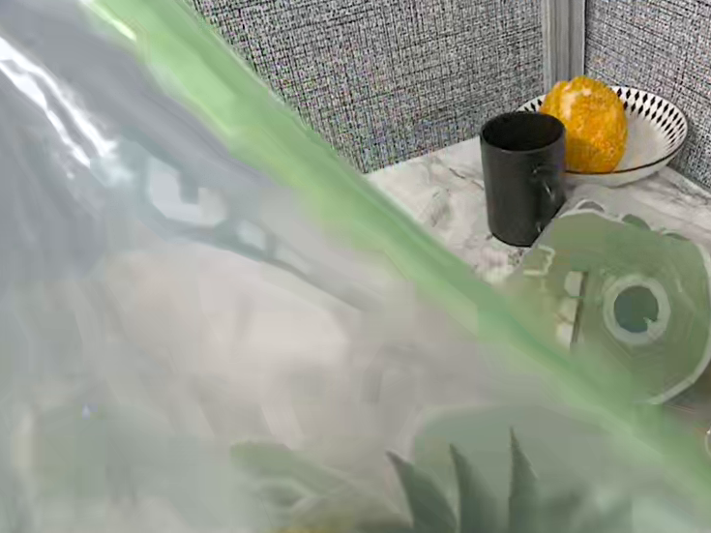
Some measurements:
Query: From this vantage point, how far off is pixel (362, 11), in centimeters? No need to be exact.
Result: 79 centimetres
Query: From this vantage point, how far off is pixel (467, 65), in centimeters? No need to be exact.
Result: 86 centimetres
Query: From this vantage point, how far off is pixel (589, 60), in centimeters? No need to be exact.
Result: 86 centimetres
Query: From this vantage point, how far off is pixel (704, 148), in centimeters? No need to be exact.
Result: 68 centimetres
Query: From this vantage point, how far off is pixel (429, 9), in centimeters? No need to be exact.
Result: 81 centimetres
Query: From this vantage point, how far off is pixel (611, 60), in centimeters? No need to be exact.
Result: 81 centimetres
